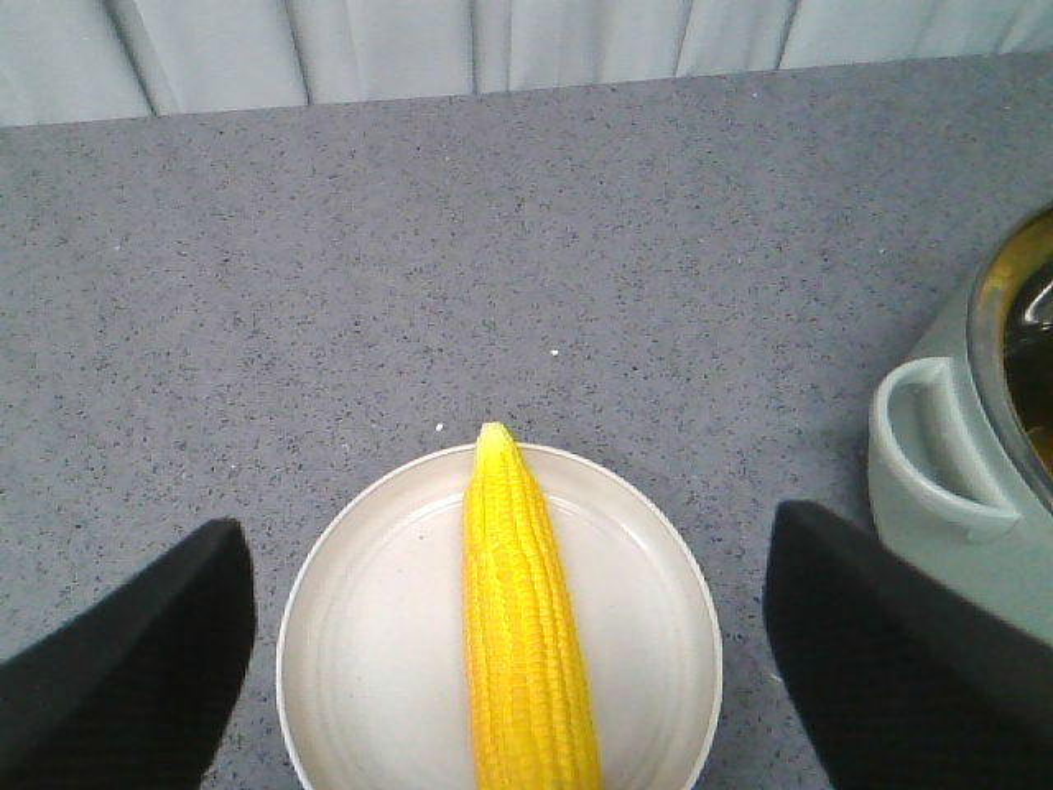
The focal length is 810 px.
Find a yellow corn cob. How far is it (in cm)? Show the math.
Location: (528, 687)
Endpoints: (465, 615), (570, 603)
Apparent size = √((570 − 465)² + (615 − 603)²) = 106 px
True size ≈ 4.6 cm
Depth = focal length × true size / apparent size = 810 × 4.6 / 106 = 35.2 cm
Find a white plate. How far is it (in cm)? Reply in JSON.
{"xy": [371, 659], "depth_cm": 36.6}
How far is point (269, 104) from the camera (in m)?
0.617
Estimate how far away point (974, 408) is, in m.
0.307
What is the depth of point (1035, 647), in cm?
7.8
